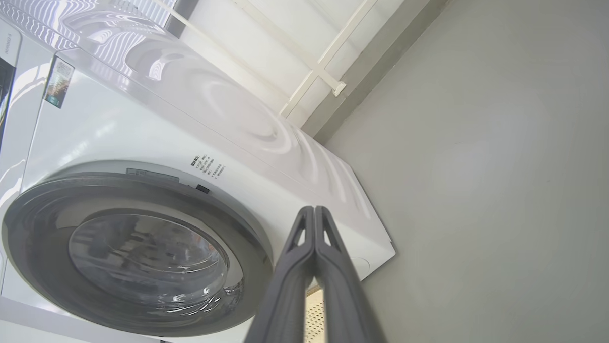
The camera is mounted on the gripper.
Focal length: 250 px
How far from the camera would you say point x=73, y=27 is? Approx. 14.7 inches.
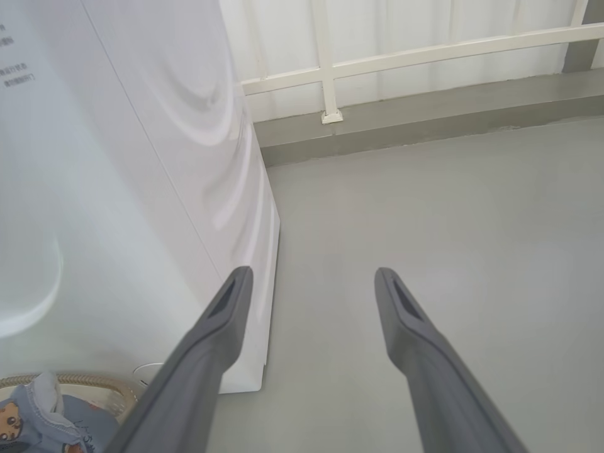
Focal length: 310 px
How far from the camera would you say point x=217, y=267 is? Approx. 14.3 inches.
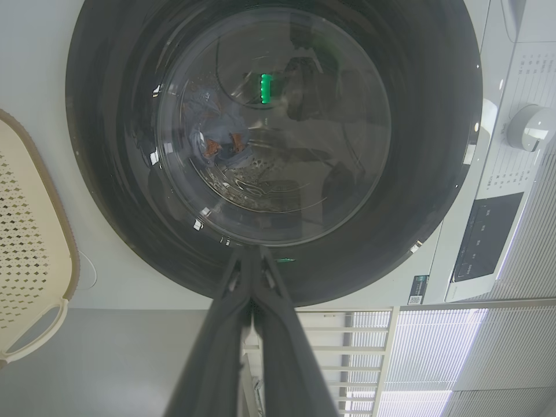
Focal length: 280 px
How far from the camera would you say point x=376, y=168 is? Approx. 14.6 inches.
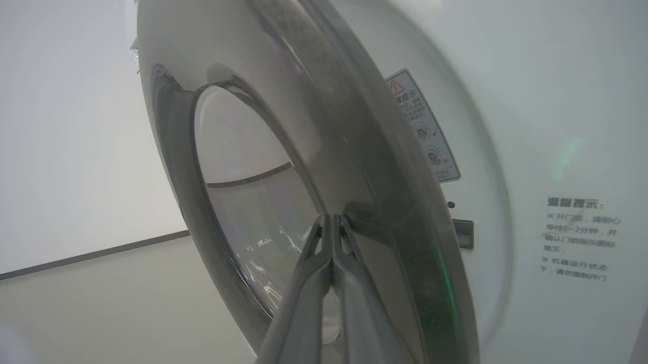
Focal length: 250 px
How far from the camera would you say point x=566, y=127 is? Approx. 4.3 inches.
